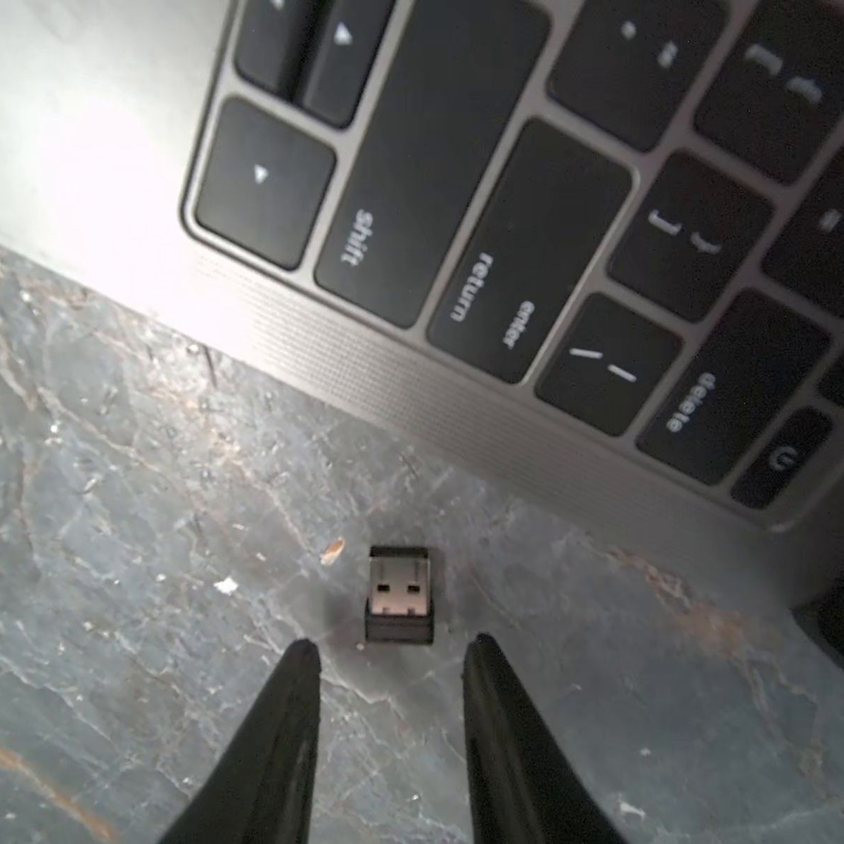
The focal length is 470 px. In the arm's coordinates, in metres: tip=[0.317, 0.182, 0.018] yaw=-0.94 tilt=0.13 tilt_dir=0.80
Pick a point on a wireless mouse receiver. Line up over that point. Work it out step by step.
Wireless mouse receiver: pixel (399, 596)
Spot straight below the gripper: (394, 640)
Gap right in the picture ≈ 0.001 m
Gap up in the picture ≈ 0.014 m
Picture right, in the arm's axes = (cos(yaw), sin(yaw)) = (cos(-0.94), sin(-0.94)) = (0.590, -0.808)
Picture up, in the arm's axes = (-sin(yaw), cos(yaw)) = (0.808, 0.590)
Move = gap right × picture right + gap up × picture up = 0.001 × (0.590, -0.808) + 0.014 × (0.808, 0.590) = (0.012, 0.007) m
Goal = tip + move = (0.317, 0.182) + (0.012, 0.007) = (0.329, 0.189) m
Length of the move = √(0.012² + 0.007²) = 0.014 m
Lined up to begin with (within 0.02 m)? 0.014 < 0.02, so yes
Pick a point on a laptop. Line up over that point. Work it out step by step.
Laptop: pixel (76, 145)
Spot straight below the gripper: (394, 640)
Gap right in the picture ≈ -0.051 m
Gap up in the picture ≈ 0.090 m
Picture right, in the arm's axes = (cos(yaw), sin(yaw)) = (cos(-0.94), sin(-0.94)) = (0.590, -0.808)
Picture up, in the arm's axes = (-sin(yaw), cos(yaw)) = (0.808, 0.590)
Move = gap right × picture right + gap up × picture up = -0.051 × (0.590, -0.808) + 0.090 × (0.808, 0.590) = (0.043, 0.094) m
Goal = tip + move = (0.317, 0.182) + (0.043, 0.094) = (0.360, 0.276) m
Length of the move = √(0.043² + 0.094²) = 0.103 m
Lined up to begin with (within 0.02 m)? 0.103 ≥ 0.02, so no
